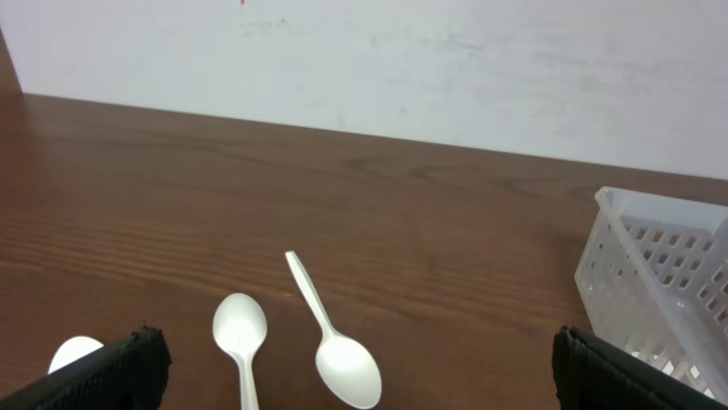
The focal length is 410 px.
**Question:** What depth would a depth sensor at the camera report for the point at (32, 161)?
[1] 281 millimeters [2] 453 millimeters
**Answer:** 2

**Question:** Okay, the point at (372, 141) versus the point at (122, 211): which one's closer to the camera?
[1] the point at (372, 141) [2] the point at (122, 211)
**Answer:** 2

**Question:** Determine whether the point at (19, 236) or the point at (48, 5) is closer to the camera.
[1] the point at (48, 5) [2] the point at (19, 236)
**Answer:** 2

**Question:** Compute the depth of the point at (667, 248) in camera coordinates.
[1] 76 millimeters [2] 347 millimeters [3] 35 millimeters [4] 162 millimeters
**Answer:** 2

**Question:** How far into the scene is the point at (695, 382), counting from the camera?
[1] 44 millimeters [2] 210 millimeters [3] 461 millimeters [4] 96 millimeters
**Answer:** 2

